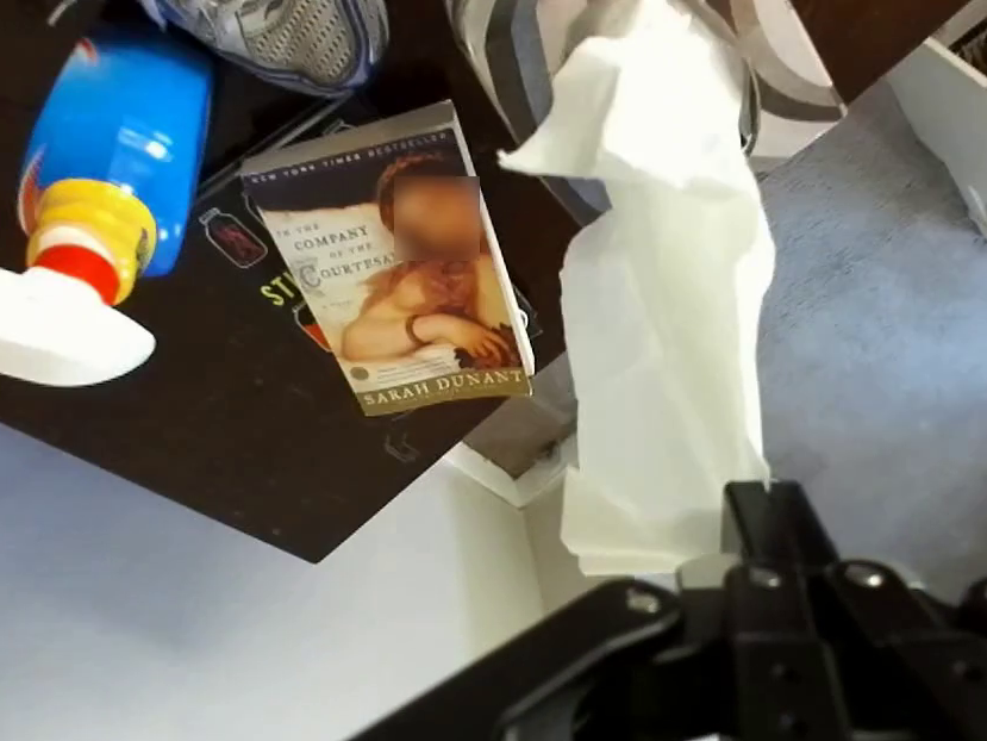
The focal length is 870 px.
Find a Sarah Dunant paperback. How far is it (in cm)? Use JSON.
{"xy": [392, 286], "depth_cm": 58.3}
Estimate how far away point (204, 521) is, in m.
1.106
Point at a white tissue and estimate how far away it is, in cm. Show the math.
Pixel: (666, 347)
Endpoints: (560, 301), (774, 266)
Apparent size = sqrt((774 - 560)^2 + (301 - 266)^2) = 217 px
Actual size ≈ 4.9 cm
Depth = focal length * actual size / apparent size = 870 * 4.9 / 217 = 19.6 cm
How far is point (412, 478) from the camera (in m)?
0.775
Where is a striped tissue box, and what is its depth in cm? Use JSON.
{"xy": [797, 88], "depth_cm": 33.8}
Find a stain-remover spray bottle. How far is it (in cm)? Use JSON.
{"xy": [143, 137], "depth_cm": 43.1}
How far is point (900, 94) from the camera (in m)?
1.478
